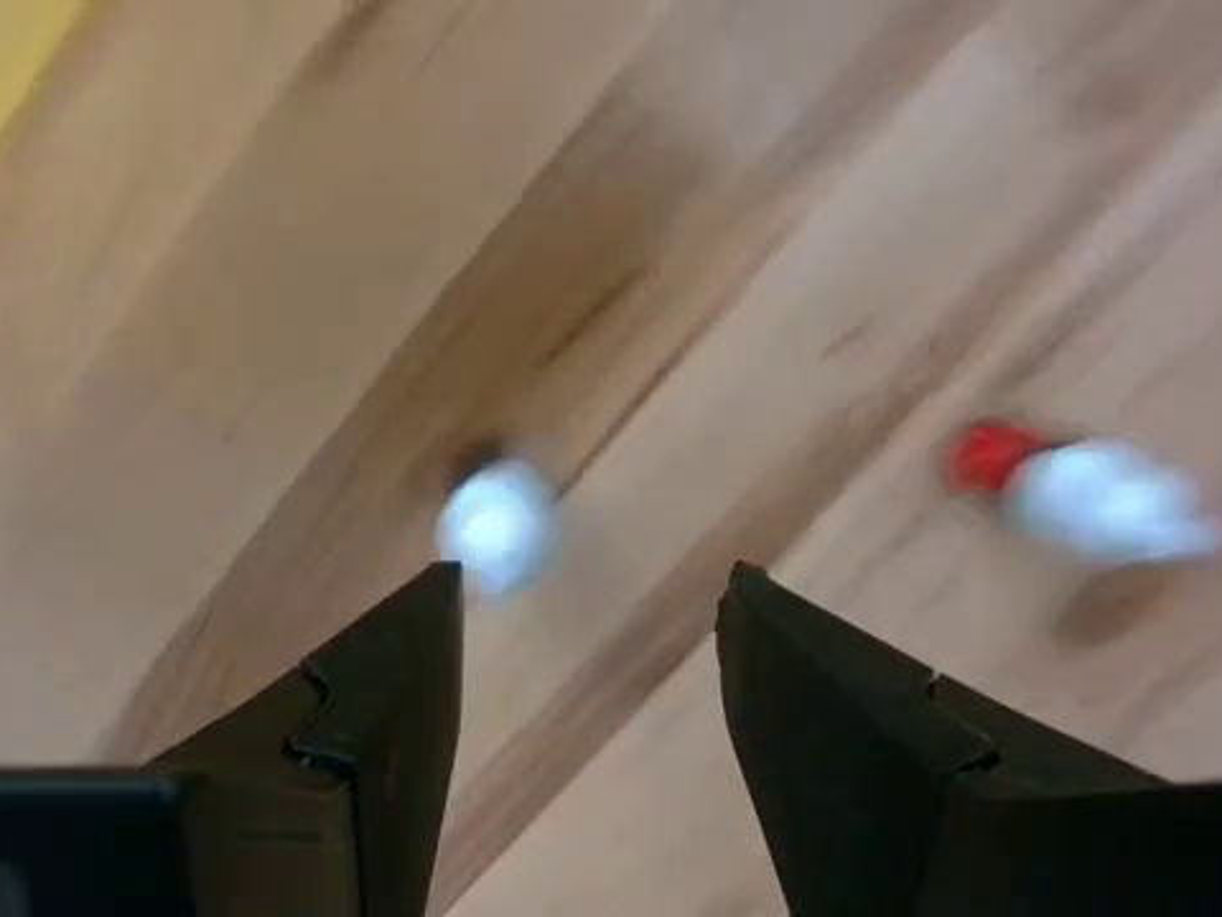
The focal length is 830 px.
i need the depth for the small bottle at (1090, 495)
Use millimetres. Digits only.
136
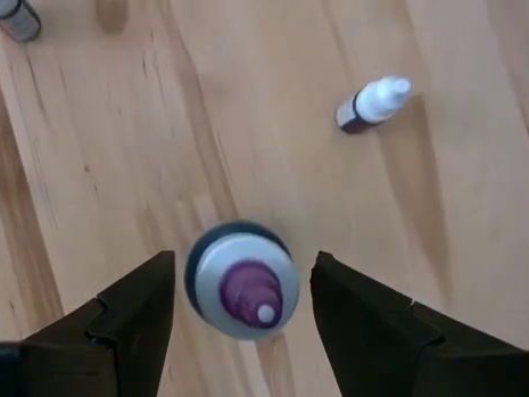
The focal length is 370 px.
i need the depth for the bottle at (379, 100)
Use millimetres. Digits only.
165
